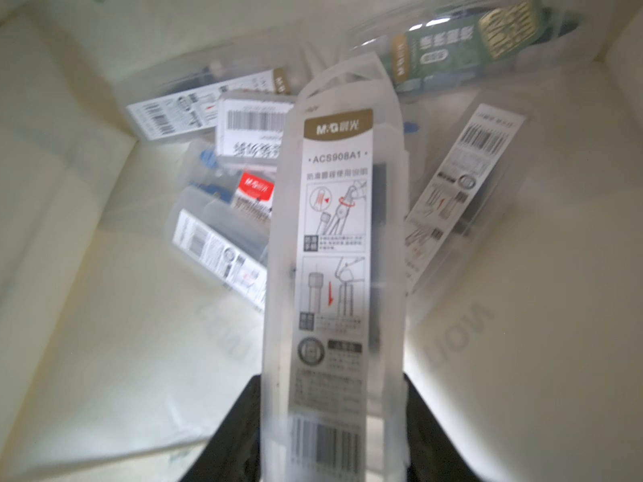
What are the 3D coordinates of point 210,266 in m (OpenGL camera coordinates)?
(-0.065, -0.014, -0.159)

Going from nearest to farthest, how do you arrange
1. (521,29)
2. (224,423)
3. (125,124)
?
1. (224,423)
2. (521,29)
3. (125,124)

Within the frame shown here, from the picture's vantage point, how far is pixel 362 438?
7.5 cm

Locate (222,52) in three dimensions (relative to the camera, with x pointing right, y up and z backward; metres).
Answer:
(-0.056, 0.100, -0.152)

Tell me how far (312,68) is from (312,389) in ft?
0.499

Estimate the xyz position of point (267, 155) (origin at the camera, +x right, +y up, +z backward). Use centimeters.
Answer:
(-3.0, 4.5, -14.9)

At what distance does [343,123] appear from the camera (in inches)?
3.49

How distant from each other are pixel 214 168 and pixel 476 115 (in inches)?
6.21

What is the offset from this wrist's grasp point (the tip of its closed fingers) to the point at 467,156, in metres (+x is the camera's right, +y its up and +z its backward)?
(0.079, 0.092, -0.050)

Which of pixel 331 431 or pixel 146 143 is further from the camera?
pixel 146 143

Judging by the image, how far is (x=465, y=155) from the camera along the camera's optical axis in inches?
5.75

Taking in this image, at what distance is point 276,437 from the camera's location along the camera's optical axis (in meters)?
0.080

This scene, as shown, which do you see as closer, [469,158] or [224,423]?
[224,423]

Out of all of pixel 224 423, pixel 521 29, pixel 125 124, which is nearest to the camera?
pixel 224 423

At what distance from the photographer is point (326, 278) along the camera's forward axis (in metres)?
0.086

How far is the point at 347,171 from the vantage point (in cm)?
8.6

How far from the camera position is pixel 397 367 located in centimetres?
7.9

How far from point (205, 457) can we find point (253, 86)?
6.32 inches

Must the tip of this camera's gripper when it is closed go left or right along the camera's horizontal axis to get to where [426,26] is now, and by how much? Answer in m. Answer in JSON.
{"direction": "right", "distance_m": 0.051}

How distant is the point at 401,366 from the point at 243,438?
0.151 feet

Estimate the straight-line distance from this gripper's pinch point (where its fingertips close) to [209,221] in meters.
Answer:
0.107

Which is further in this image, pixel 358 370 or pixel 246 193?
pixel 246 193

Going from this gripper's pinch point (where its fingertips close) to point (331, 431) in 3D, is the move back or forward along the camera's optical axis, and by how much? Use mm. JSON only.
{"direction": "back", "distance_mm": 18}

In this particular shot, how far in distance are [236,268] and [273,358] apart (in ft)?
0.244

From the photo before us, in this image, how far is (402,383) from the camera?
80mm

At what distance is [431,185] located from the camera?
148mm
